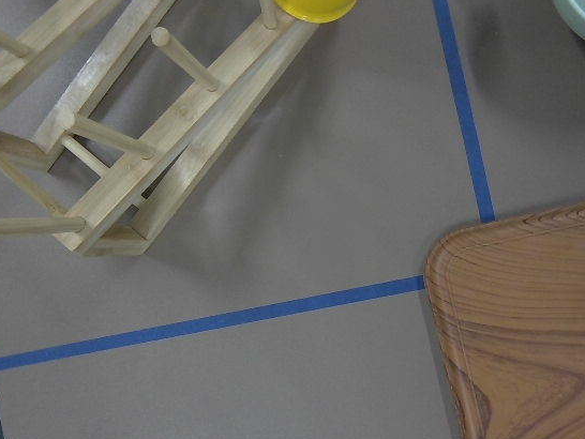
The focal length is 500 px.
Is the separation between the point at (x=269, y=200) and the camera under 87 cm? Yes.
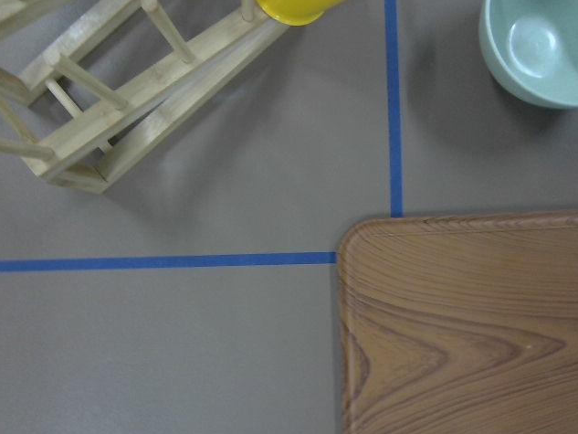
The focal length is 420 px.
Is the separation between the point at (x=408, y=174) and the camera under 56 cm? Yes.
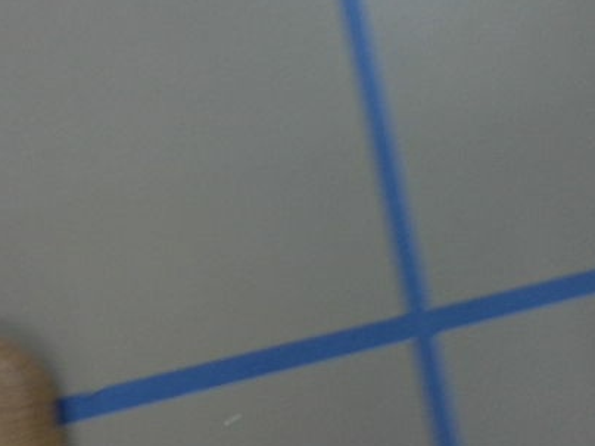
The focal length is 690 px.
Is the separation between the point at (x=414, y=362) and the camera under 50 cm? Yes.
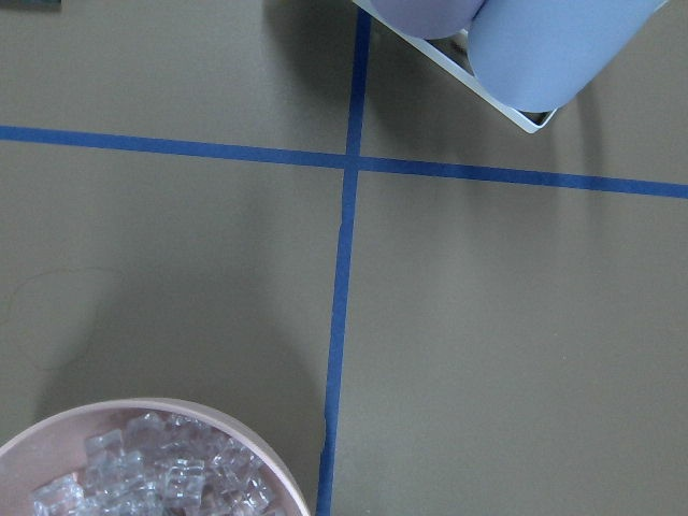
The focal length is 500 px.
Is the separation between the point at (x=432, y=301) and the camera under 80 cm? Yes.
